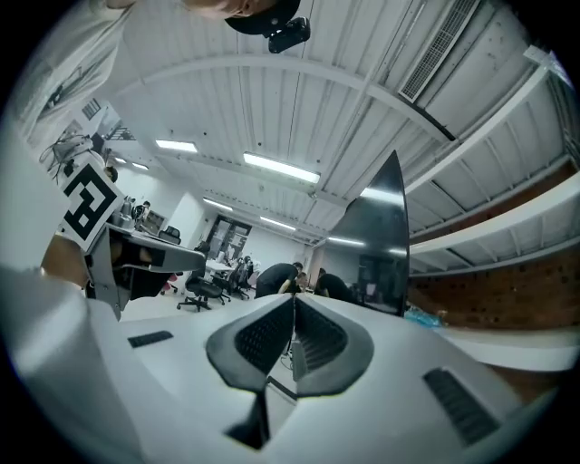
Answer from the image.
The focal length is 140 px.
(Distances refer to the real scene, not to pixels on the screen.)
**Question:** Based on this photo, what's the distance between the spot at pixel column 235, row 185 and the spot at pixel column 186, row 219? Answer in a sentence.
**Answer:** The real-world distance between the spot at pixel column 235, row 185 and the spot at pixel column 186, row 219 is approximately 2.30 m.

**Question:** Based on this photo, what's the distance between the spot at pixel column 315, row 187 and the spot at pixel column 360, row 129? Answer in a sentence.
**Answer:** The real-world distance between the spot at pixel column 315, row 187 and the spot at pixel column 360, row 129 is approximately 1.12 m.

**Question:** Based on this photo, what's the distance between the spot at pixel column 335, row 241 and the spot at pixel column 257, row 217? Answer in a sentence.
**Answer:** The real-world distance between the spot at pixel column 335, row 241 and the spot at pixel column 257, row 217 is approximately 4.04 m.

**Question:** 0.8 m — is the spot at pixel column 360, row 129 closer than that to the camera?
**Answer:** nope

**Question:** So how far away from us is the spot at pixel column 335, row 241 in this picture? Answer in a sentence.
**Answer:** The z-distance from the camera to the spot at pixel column 335, row 241 is 1.11 m.

